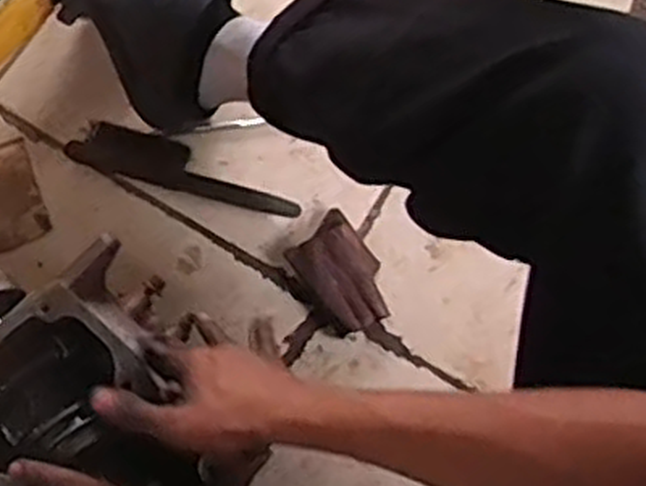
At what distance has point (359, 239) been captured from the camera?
0.890 m

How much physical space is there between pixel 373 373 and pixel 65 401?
30.5cm

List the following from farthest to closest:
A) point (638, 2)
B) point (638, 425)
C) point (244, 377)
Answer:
point (638, 2)
point (244, 377)
point (638, 425)

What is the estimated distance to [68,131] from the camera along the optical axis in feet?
2.965

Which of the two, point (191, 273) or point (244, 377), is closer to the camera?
point (244, 377)

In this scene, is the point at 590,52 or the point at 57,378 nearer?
the point at 590,52

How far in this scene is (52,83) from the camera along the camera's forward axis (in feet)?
2.998

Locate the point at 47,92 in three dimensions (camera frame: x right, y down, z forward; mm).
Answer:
(-282, -154, 911)

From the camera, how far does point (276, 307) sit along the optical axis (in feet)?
2.859

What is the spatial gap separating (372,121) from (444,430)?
25.1 cm

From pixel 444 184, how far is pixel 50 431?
1.129 feet

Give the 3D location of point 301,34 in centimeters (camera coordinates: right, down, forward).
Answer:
(-1.8, -16.8, 73.0)

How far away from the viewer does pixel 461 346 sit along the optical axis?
882 millimetres

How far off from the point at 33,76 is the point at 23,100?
2.7cm

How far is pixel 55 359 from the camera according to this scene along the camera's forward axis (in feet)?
2.239

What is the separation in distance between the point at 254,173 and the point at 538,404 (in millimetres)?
487

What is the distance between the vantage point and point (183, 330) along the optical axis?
0.720 meters

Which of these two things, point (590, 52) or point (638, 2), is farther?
point (638, 2)

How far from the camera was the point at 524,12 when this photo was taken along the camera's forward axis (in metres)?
0.563

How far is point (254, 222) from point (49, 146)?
224 mm

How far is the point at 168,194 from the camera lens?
890mm

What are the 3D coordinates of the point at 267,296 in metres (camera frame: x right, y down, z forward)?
(-0.054, 0.052, 0.872)

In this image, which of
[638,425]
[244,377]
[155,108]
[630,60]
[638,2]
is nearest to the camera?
[638,425]
